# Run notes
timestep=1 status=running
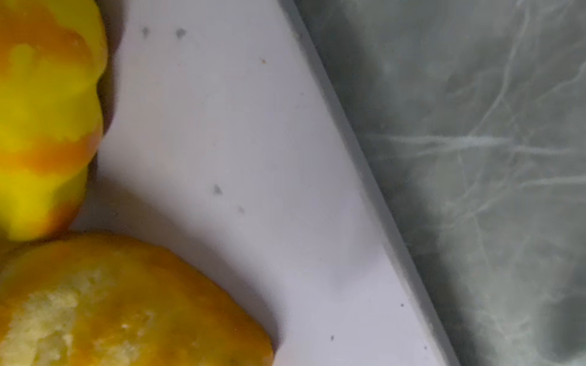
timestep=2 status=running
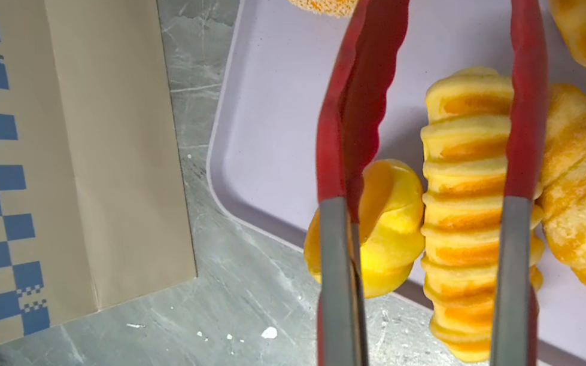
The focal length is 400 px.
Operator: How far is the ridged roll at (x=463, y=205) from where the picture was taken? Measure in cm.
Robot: 17.7
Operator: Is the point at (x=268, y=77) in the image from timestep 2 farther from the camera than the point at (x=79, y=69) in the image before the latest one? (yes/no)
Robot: Yes
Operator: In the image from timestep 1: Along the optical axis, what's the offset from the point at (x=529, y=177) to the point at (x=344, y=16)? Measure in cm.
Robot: 2.6
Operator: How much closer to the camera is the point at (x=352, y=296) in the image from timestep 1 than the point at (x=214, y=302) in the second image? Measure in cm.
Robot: 21.1
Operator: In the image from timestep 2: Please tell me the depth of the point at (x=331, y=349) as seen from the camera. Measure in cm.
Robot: 8.1
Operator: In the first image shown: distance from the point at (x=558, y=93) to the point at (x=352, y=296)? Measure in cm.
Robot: 8.1
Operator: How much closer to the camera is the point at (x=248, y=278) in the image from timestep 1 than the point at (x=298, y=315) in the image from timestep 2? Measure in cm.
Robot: 14.7
